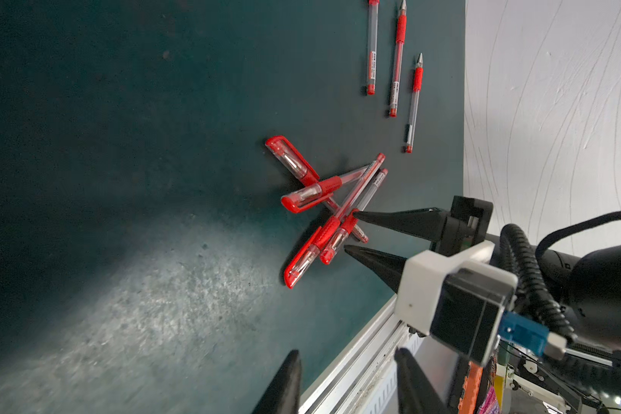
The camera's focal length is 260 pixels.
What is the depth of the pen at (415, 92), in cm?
35.3
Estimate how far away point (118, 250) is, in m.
0.12
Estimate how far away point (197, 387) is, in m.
0.15
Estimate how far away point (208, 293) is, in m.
0.15
